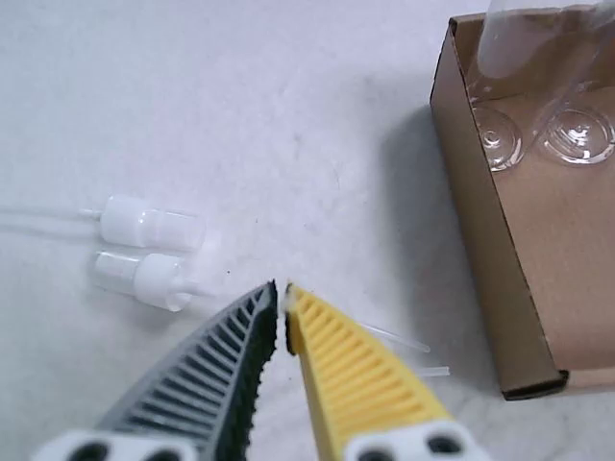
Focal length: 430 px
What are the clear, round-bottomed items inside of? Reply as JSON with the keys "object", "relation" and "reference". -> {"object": "clear round-bottomed items", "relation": "in", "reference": "brown cardboard box"}
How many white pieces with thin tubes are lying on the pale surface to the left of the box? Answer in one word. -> Two
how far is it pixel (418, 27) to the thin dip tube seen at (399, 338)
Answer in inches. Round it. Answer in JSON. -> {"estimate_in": 9}
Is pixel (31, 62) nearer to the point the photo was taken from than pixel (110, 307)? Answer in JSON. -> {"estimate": false}
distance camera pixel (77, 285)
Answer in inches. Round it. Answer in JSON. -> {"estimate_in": 10}
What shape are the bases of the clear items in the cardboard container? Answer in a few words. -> Round, like circles
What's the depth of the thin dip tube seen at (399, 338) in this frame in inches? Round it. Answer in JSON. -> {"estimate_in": 8}
